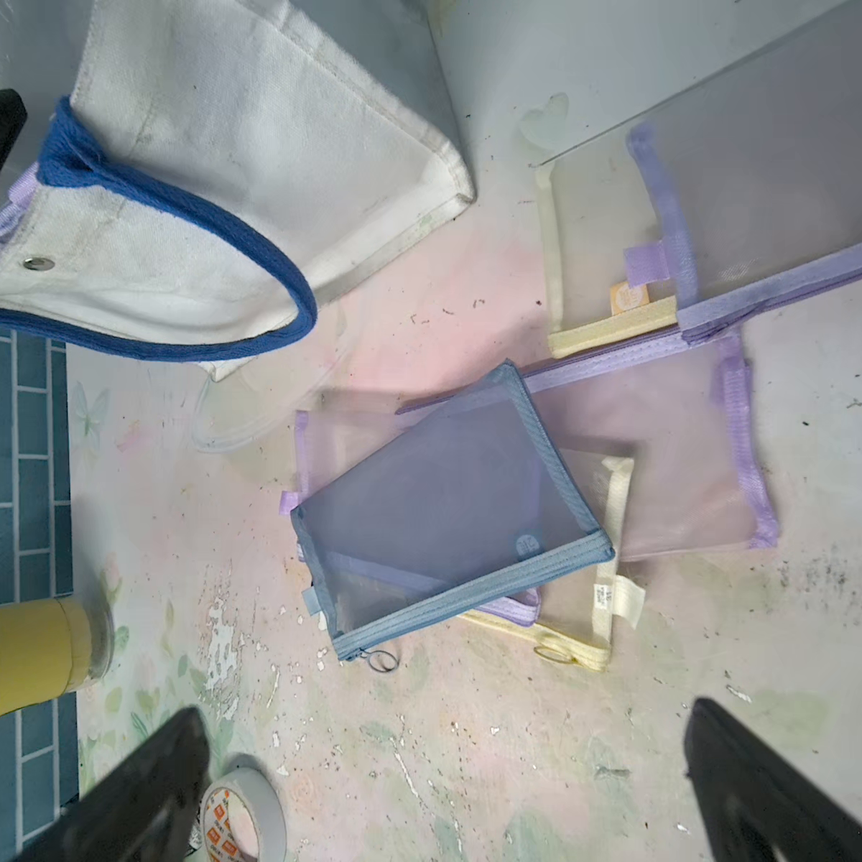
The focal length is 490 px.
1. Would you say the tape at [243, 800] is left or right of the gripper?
left
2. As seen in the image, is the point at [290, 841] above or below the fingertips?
below
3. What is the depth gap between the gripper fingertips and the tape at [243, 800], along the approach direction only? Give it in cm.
18.9
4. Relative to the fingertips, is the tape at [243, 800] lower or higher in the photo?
lower
